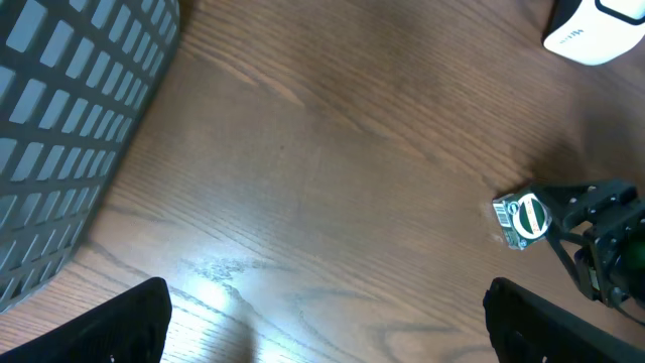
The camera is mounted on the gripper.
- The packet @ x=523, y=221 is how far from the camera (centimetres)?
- It's 39.3 cm away.
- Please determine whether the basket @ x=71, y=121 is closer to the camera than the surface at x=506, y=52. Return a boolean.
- True
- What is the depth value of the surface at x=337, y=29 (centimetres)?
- 40.0 cm, roughly.
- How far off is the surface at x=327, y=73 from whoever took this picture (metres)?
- It's 0.398 m away.
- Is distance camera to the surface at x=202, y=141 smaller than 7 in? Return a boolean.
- False
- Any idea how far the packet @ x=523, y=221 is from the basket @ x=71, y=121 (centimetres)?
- Approximately 46.0 cm.
